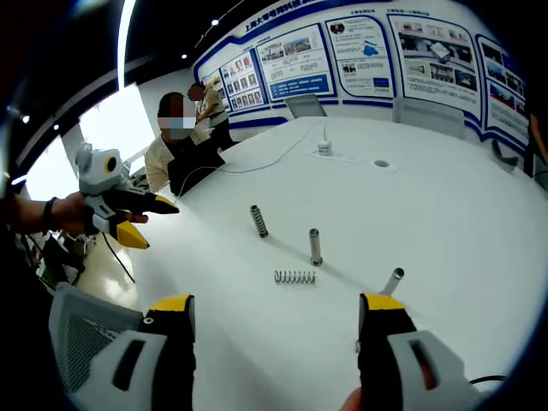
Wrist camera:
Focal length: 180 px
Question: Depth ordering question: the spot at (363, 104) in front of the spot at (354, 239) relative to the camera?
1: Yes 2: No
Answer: 2

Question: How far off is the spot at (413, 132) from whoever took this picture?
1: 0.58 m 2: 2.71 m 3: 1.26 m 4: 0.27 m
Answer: 1

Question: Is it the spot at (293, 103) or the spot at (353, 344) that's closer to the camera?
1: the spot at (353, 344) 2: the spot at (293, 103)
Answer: 1

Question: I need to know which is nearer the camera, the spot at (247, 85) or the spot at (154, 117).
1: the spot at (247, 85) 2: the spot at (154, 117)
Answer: 1

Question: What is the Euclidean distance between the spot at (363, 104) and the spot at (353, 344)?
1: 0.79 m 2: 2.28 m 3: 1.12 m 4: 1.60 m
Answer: 2

